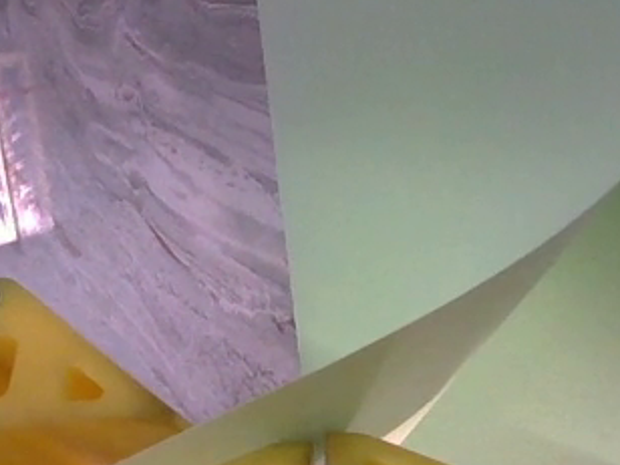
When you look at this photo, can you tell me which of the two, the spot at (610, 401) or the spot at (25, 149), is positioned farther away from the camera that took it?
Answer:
spot at (25, 149)
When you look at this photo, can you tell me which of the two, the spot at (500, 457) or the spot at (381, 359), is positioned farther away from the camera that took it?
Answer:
spot at (500, 457)
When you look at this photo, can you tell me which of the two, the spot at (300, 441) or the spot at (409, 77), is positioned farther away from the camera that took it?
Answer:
spot at (409, 77)
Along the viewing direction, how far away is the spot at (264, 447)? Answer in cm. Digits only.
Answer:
8.9
